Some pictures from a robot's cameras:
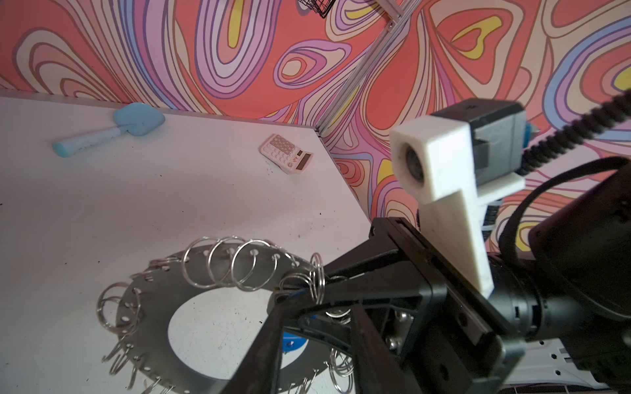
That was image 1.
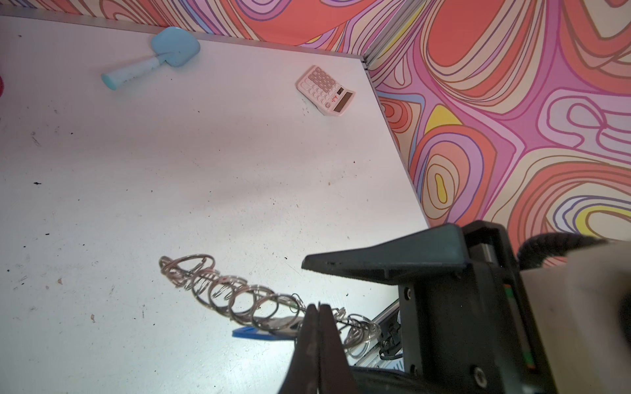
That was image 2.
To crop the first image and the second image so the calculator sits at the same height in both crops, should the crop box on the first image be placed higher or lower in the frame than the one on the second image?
lower

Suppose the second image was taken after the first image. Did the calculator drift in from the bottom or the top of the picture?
the bottom

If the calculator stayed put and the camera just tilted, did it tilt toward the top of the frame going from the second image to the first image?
yes

